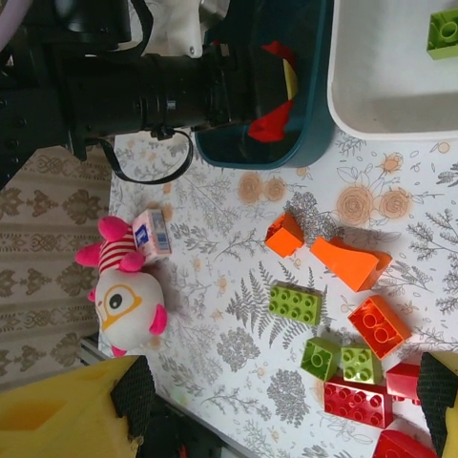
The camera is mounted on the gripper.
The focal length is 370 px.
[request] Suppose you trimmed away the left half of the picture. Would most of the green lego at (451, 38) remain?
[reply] yes
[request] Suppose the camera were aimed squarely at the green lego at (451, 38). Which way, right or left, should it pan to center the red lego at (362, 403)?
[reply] left
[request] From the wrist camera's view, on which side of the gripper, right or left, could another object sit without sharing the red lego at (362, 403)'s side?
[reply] left
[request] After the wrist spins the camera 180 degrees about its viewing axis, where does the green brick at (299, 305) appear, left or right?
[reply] left
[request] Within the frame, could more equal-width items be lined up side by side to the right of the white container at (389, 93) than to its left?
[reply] no
